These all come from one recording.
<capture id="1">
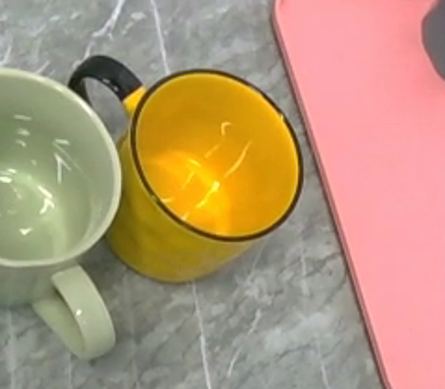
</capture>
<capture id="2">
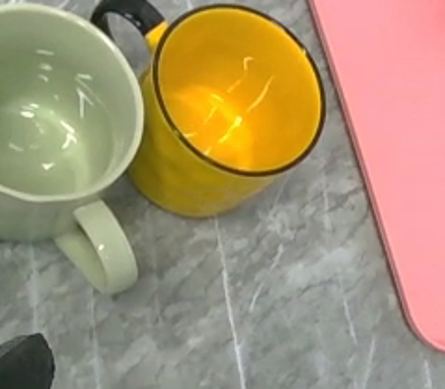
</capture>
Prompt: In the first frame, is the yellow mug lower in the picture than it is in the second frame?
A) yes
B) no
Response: A) yes

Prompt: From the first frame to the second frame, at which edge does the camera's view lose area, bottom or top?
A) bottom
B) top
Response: B) top

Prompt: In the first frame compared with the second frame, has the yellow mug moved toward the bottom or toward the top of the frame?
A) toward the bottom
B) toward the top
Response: A) toward the bottom

